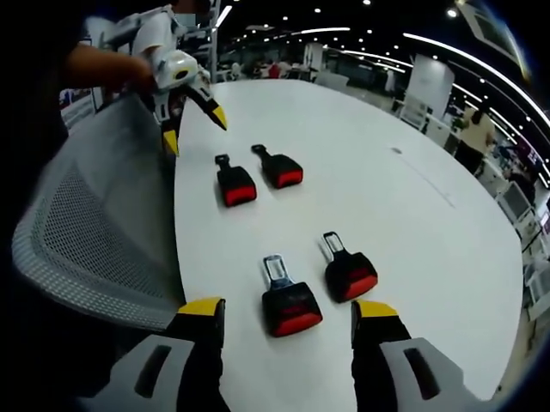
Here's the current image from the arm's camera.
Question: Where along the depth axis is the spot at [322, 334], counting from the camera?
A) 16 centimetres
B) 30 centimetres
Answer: A)

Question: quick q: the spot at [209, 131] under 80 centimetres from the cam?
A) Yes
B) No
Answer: A)

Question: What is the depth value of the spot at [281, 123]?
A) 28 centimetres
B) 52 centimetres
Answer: B)

